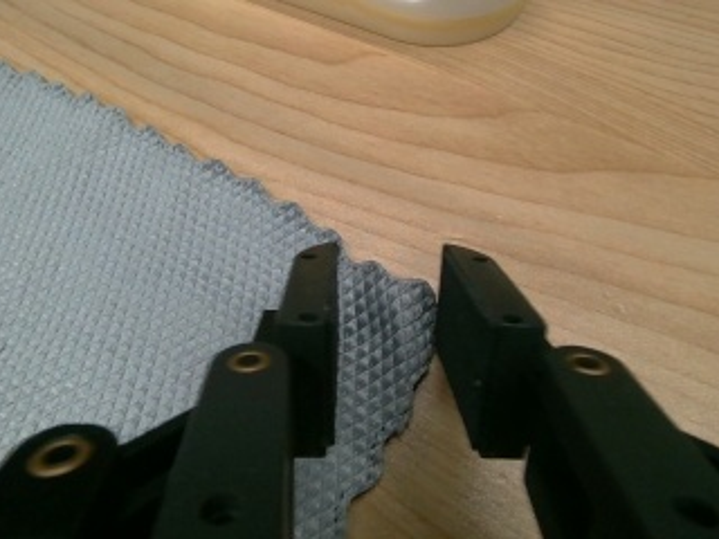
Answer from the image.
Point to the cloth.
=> <43, 225>
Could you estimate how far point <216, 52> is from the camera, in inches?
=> approx. 6 inches
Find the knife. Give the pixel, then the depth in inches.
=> I don't see any knife in this image.
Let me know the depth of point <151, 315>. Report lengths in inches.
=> approx. 4 inches
